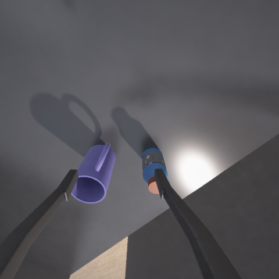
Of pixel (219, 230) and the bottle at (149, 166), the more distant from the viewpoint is pixel (219, 230).
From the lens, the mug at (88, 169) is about 0.244 m away.
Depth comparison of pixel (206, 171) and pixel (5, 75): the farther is pixel (206, 171).
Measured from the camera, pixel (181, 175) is 0.365 m away.
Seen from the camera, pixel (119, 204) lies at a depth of 0.418 m.
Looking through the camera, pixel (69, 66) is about 0.251 m away.
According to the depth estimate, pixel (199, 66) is 0.255 m from the camera.
